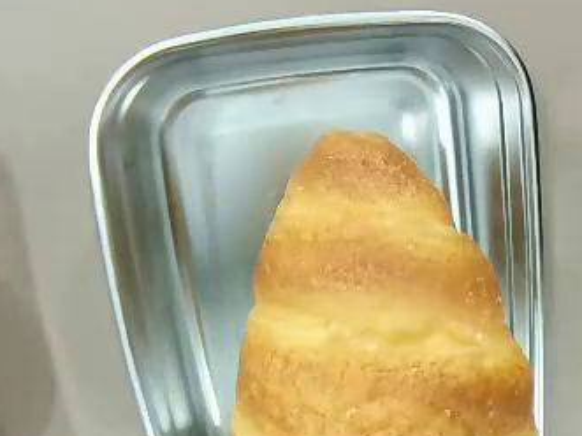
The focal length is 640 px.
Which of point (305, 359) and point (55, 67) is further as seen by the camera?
point (55, 67)

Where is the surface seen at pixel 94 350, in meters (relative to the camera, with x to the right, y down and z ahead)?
(-0.078, 0.049, 0.238)

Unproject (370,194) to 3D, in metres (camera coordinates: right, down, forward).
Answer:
(0.014, -0.004, 0.115)

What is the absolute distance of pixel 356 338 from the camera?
0.102 meters

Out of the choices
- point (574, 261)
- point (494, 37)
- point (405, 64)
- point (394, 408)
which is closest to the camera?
point (394, 408)

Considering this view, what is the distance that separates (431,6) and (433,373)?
0.538ft

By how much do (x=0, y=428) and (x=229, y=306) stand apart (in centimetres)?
11.5

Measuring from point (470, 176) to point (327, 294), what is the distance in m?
0.127

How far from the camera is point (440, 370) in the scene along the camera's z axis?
3.88 inches

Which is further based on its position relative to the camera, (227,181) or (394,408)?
(227,181)

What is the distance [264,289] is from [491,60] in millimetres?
107

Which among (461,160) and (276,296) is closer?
(276,296)

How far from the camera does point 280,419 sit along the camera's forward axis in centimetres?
10.4

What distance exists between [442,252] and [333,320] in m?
0.023

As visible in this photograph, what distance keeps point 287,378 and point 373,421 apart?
0.66 inches

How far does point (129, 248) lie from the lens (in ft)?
0.606

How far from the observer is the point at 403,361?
0.099 meters

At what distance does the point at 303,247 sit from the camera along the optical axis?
0.112m

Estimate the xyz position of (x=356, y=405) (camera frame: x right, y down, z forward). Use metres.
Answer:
(0.010, 0.029, 0.097)

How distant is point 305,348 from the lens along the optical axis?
0.341ft

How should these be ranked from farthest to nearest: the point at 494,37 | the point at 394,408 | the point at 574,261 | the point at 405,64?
1. the point at 574,261
2. the point at 405,64
3. the point at 494,37
4. the point at 394,408

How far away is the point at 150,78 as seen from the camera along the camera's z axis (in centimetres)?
17.9

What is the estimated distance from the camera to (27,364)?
0.238 m
